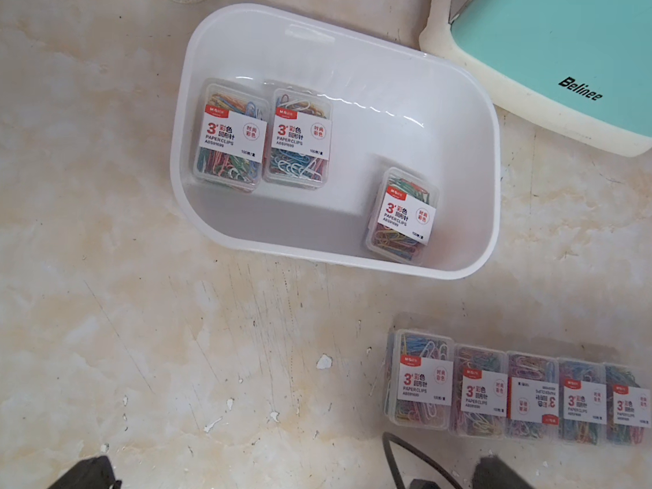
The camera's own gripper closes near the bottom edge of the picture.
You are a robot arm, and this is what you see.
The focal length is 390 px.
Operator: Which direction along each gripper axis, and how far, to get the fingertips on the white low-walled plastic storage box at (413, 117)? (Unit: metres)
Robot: 0.118 metres to the right, 0.042 metres up and 0.309 metres forward
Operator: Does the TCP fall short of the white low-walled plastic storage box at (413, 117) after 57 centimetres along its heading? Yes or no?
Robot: no
